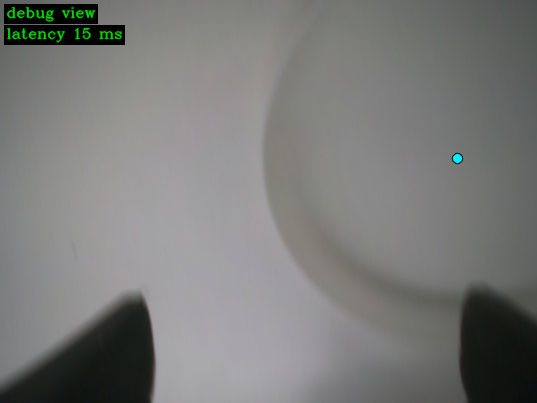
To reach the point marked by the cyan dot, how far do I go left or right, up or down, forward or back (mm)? 70 millimetres right, 6 millimetres up, 115 millimetres forward
